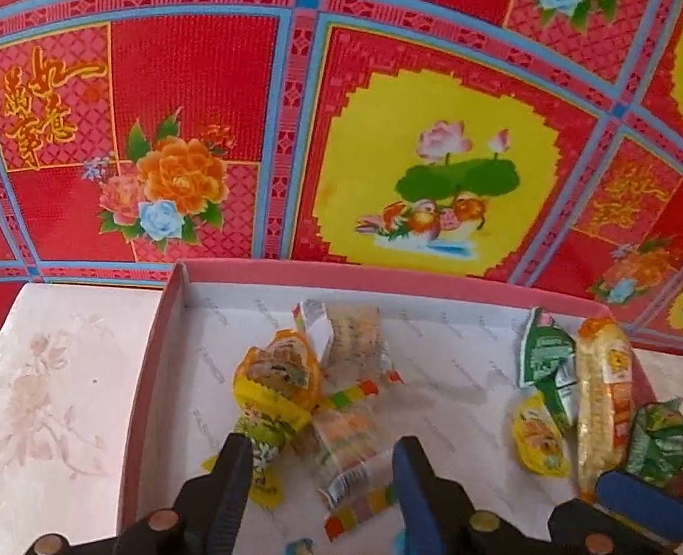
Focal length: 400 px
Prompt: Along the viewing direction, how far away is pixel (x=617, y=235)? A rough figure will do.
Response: Somewhere near 20 cm.

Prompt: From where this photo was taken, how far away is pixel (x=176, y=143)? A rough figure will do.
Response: That's 15 cm.

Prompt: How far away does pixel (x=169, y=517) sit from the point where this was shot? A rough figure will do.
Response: Estimated at 7 cm.

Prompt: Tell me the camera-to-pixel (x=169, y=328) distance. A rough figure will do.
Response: I'd say 17 cm.

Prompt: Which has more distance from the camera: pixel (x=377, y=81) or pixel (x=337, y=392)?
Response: I think pixel (x=337, y=392).

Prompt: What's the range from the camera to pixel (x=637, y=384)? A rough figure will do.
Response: Close to 20 cm.

